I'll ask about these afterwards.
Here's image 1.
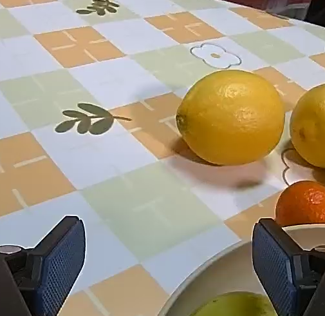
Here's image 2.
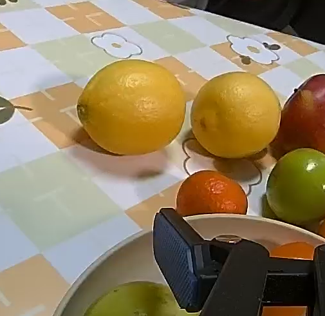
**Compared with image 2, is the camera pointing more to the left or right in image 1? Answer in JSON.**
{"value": "left"}

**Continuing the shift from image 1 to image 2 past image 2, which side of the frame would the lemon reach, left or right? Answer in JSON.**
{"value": "left"}

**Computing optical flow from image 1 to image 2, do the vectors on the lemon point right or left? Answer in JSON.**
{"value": "left"}

